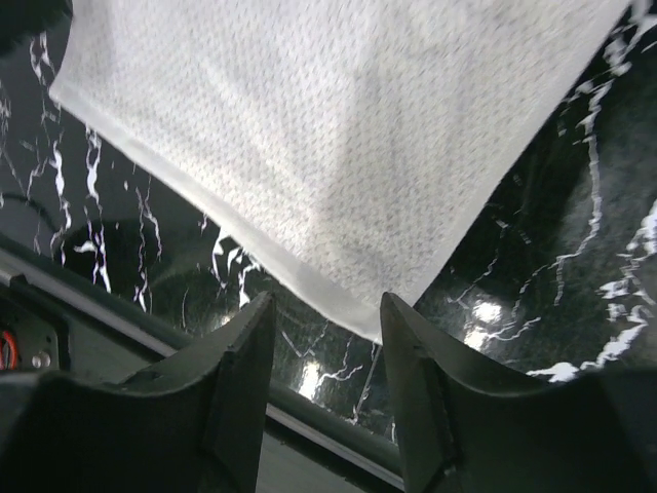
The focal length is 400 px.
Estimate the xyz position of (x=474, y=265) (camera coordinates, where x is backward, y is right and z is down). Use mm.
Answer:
(-171, 61, 6)

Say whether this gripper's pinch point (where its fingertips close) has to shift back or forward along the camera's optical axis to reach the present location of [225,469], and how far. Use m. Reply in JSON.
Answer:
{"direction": "back", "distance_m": 0.069}

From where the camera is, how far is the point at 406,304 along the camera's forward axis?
0.428ft

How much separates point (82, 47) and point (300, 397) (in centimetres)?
23.8

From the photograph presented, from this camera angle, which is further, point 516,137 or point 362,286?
point 362,286

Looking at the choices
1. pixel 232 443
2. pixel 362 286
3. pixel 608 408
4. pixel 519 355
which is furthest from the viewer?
pixel 362 286

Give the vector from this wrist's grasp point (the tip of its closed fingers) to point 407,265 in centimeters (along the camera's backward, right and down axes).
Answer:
(-3.5, 3.6, -1.3)

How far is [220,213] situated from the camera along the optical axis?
0.218m

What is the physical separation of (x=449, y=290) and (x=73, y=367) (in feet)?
1.018

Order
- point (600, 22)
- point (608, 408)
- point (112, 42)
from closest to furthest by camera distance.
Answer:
point (608, 408)
point (600, 22)
point (112, 42)

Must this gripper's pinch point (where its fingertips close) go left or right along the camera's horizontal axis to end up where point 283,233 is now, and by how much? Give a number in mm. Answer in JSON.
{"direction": "left", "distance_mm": 23}

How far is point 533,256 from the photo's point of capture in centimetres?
16.0

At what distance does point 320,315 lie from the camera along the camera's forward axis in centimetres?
21.1

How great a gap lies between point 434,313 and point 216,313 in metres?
0.131

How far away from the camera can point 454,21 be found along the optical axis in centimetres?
14.6

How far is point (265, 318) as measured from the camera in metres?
0.125

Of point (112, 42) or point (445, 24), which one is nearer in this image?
point (445, 24)

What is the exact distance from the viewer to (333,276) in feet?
0.657

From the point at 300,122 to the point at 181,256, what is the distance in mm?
115

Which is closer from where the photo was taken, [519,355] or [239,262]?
[519,355]

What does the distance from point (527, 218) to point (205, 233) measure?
0.165m

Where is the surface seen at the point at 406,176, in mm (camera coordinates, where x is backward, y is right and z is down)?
(-173, 32, -32)

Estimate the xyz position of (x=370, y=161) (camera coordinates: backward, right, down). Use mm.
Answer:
(-176, 16, -39)

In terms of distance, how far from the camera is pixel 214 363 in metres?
0.084

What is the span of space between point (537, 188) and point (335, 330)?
4.55 inches

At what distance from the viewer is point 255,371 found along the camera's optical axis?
4.32 inches

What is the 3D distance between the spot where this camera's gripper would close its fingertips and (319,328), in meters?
0.068
